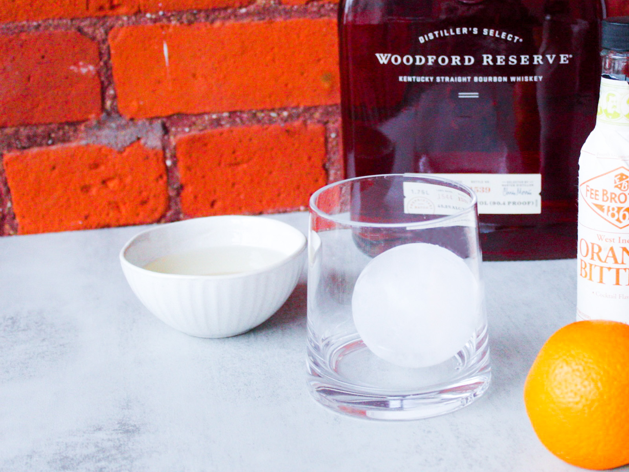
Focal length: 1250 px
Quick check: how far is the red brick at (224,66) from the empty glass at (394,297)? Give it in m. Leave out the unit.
0.31
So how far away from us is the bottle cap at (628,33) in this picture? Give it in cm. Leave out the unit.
61
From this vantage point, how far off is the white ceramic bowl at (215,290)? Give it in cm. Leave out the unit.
65
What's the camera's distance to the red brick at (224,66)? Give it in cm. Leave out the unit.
85
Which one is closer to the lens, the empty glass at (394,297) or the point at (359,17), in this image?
empty glass at (394,297)
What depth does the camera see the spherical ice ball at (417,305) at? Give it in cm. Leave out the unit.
59
